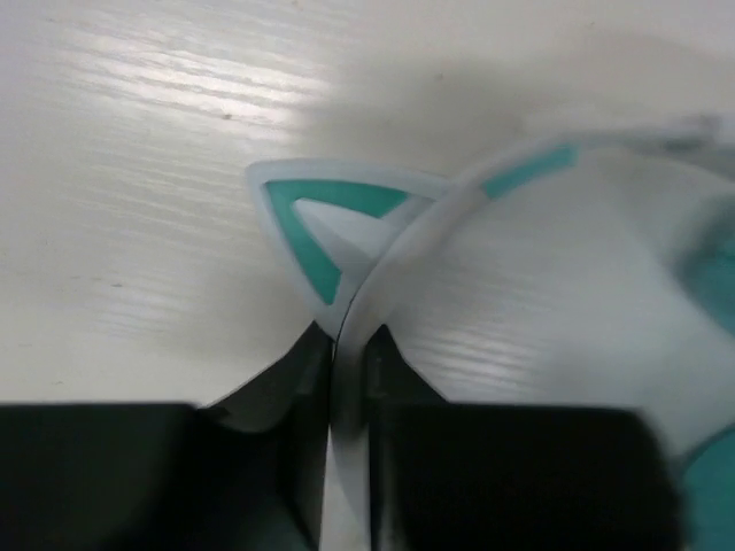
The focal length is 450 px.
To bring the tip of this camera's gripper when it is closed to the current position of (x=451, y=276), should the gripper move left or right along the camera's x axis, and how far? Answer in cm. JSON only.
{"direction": "right", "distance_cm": 3.3}

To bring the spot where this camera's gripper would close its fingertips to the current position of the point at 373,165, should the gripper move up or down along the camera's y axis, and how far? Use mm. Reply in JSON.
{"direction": "up", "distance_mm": 50}

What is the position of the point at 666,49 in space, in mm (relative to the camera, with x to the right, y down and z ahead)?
(86, -66, 128)

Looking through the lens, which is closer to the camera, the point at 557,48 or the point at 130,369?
the point at 557,48

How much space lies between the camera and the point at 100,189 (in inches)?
5.16

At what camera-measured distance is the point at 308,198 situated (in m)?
0.115

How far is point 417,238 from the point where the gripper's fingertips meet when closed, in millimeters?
44

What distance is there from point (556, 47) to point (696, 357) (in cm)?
11.2

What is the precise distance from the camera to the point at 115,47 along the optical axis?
12.0 centimetres

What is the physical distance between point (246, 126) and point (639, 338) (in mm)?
142

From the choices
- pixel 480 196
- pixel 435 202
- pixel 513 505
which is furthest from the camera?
pixel 480 196

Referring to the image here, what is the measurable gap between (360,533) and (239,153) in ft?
0.473

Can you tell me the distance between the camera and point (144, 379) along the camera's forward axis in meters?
0.151

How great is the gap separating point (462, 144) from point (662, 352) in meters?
0.099

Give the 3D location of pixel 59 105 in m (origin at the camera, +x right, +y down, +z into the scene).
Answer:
(-0.085, -0.048, 0.123)

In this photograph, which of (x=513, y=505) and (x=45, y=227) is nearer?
(x=513, y=505)

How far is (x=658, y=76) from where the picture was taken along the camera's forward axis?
0.428ft

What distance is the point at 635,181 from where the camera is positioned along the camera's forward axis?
13.5 cm

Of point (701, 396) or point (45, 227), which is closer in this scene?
point (45, 227)

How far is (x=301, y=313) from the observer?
14.6cm

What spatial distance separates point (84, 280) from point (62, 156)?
0.037 m

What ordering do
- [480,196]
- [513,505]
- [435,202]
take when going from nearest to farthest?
[513,505]
[435,202]
[480,196]

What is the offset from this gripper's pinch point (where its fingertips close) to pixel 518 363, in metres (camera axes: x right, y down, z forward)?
(0.057, 0.012, 0.002)

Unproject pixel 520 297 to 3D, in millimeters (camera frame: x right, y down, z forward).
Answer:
(49, 6, 145)

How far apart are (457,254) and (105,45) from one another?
115 mm

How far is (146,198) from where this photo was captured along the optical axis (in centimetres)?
13.3

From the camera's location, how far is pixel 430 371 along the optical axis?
152 millimetres
